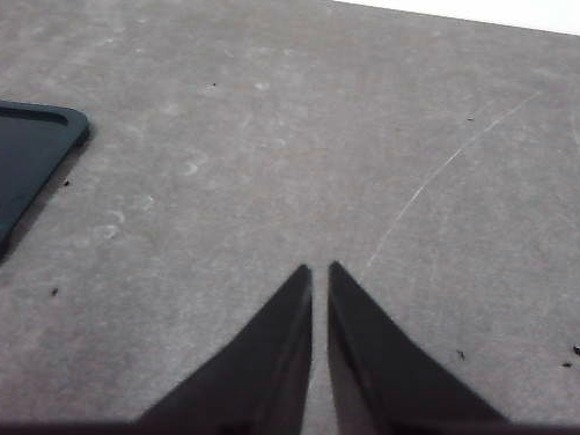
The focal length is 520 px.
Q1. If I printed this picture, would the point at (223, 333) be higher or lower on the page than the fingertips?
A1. lower

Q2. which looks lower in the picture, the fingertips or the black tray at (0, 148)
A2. the fingertips

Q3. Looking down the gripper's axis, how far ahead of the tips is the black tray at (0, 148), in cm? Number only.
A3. 20.4

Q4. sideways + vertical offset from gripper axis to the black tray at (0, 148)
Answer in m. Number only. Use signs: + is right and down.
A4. [-0.198, 0.042]

